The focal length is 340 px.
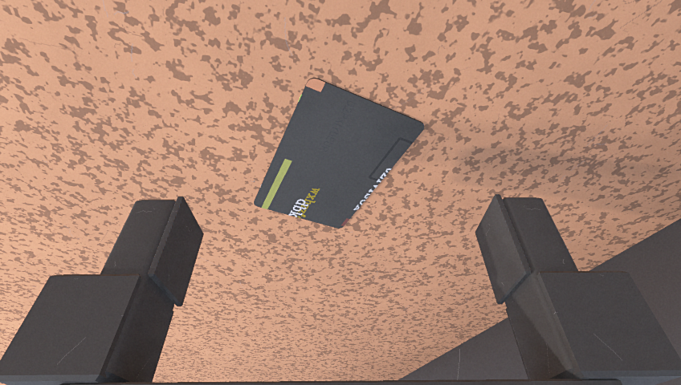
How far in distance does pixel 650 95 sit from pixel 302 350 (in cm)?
37.0

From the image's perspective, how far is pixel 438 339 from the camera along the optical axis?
0.358 m

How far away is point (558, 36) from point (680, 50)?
0.046 meters

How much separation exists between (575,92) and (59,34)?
19.1cm

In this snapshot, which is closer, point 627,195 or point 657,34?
point 657,34

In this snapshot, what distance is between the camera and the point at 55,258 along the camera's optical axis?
0.764 feet

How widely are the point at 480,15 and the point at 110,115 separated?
0.148 meters

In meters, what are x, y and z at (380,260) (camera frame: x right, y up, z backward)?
(0.027, -0.046, -0.235)

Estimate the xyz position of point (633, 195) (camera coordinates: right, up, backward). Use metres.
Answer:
(0.156, -0.002, -0.183)

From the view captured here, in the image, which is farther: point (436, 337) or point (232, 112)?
point (436, 337)

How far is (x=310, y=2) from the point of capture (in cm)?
11.1

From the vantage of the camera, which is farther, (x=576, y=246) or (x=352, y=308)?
(x=352, y=308)

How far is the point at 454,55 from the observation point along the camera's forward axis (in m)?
0.125

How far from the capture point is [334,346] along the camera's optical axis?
376mm

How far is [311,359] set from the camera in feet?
1.354

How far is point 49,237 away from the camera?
21.3 centimetres

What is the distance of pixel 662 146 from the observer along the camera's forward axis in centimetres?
15.7
